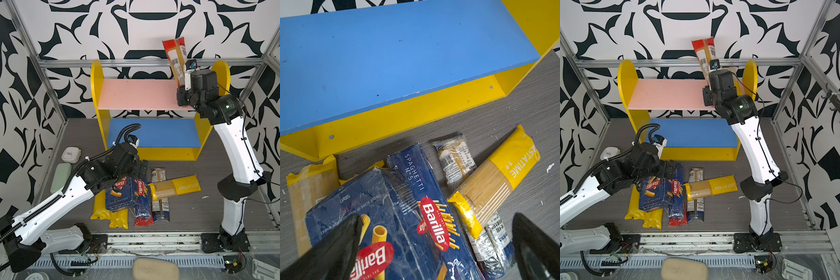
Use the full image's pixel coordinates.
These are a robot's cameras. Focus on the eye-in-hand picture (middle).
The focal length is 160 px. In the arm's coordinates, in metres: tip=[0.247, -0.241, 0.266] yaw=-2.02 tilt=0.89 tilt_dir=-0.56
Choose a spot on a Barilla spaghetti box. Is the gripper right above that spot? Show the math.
Barilla spaghetti box: pixel (423, 189)
Where the gripper would land: (418, 214)
Offset right in the picture ≈ 0.010 m
Offset up in the picture ≈ 0.037 m
Picture right, in the arm's axes = (cos(yaw), sin(yaw)) = (cos(-2.02), sin(-2.02)) = (-0.434, -0.901)
Picture up, in the arm's axes = (-sin(yaw), cos(yaw)) = (0.901, -0.434)
Move = offset right · picture right + offset up · picture up = 0.010 · (-0.434, -0.901) + 0.037 · (0.901, -0.434) = (0.029, -0.025) m
Target = tip + move = (0.247, -0.241) + (0.029, -0.025) = (0.276, -0.266) m
Distance to move = √(0.029² + (-0.025)²) = 0.038 m
Lined up (within 0.02 m)? 0.038 ≥ 0.02, so no
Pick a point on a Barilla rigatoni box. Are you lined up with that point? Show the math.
Barilla rigatoni box: pixel (375, 218)
Where the gripper would land: (418, 214)
Offset right in the picture ≈ -0.060 m
Offset up in the picture ≈ -0.004 m
Picture right, in the arm's axes = (cos(yaw), sin(yaw)) = (cos(-2.02), sin(-2.02)) = (-0.434, -0.901)
Picture up, in the arm's axes = (-sin(yaw), cos(yaw)) = (0.901, -0.434)
Move = offset right · picture right + offset up · picture up = -0.060 · (-0.434, -0.901) + (-0.004) · (0.901, -0.434) = (0.022, 0.056) m
Target = tip + move = (0.247, -0.241) + (0.022, 0.056) = (0.269, -0.185) m
Distance to move = √(0.022² + 0.056²) = 0.060 m
Lined up (within 0.02 m)? 0.060 ≥ 0.02, so no
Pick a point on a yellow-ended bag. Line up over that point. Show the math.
Yellow-ended bag: pixel (496, 181)
Where the gripper would land: (418, 214)
Offset right in the picture ≈ 0.162 m
Offset up in the picture ≈ 0.053 m
Picture right, in the arm's axes = (cos(yaw), sin(yaw)) = (cos(-2.02), sin(-2.02)) = (-0.434, -0.901)
Picture up, in the arm's axes = (-sin(yaw), cos(yaw)) = (0.901, -0.434)
Move = offset right · picture right + offset up · picture up = 0.162 · (-0.434, -0.901) + 0.053 · (0.901, -0.434) = (-0.023, -0.169) m
Target = tip + move = (0.247, -0.241) + (-0.023, -0.169) = (0.224, -0.410) m
Distance to move = √((-0.023)² + (-0.169)²) = 0.171 m
Lined up already (within 0.02 m)? 0.171 ≥ 0.02, so no
